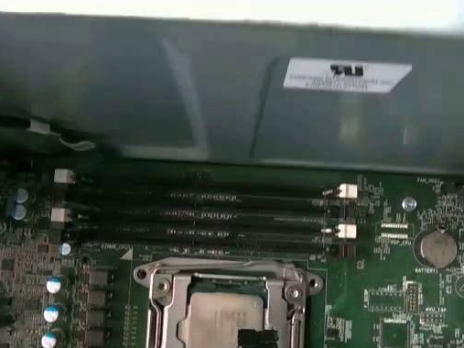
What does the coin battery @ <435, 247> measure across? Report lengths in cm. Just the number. 2.1
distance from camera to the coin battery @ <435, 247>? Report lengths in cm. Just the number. 19.4
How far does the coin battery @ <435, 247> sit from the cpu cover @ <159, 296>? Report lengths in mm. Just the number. 150
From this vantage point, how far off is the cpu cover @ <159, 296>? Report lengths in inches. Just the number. 7.5
